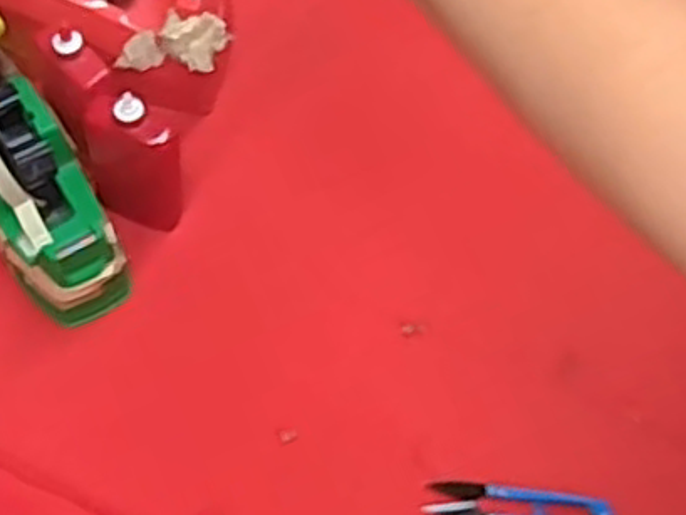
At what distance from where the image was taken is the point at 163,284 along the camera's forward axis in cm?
67.9

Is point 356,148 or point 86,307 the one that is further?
point 356,148

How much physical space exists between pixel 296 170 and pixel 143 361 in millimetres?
170

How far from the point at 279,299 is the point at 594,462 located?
21.2 cm

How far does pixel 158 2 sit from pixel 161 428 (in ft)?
0.905

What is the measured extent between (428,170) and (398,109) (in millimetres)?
52

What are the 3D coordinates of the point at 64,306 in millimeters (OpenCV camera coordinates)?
(-171, 30, 628)

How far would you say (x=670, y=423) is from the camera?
0.643m

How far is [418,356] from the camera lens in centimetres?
66.2

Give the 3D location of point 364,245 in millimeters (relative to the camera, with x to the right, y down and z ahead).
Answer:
(13, -8, 696)

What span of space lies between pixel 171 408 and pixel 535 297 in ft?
0.765

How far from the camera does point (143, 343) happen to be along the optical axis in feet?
2.164

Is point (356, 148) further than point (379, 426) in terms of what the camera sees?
Yes

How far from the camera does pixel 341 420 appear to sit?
25.40 inches

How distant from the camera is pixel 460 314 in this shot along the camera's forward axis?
2.195ft

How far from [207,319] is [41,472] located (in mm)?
142

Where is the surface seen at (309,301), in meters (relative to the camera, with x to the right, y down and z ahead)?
(-0.023, 0.028, 0.682)

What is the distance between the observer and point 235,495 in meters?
0.614

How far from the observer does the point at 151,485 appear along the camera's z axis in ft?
1.998

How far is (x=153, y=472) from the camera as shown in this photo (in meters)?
0.614
